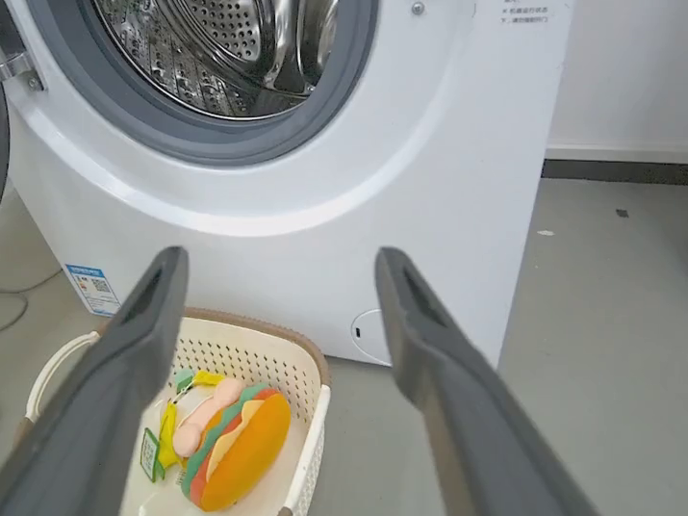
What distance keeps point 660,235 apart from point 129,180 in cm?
81.9

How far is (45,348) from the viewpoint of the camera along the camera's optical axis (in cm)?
72.3

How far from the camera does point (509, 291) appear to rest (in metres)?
0.499

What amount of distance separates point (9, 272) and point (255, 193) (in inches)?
27.76

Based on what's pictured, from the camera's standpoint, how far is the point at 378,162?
44.5cm

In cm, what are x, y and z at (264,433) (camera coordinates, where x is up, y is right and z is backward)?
(-19.1, -8.7, -51.9)

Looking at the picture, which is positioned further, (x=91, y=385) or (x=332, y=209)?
(x=332, y=209)

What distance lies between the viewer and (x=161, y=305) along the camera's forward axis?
8.7 centimetres

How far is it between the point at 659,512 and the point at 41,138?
77.1cm

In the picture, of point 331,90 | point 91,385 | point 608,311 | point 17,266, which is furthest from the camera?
point 17,266

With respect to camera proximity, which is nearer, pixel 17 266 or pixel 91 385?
pixel 91 385

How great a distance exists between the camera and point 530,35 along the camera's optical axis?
334mm

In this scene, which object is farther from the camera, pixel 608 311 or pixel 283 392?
pixel 608 311

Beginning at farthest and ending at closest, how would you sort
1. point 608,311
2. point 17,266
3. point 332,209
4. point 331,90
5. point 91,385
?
point 17,266 > point 608,311 > point 332,209 > point 331,90 > point 91,385

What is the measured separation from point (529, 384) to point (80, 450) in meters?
0.652

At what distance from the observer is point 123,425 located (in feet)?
0.232

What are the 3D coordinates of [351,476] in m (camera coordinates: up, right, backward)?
(-0.248, 0.007, -0.561)

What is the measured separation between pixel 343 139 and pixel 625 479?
470 mm

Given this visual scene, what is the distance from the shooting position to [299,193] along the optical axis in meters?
0.489

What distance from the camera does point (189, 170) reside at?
50.3 centimetres

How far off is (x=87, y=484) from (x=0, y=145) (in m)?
0.528

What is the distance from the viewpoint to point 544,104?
1.198 feet

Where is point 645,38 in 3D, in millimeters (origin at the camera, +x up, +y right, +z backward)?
(336, 456, -766)
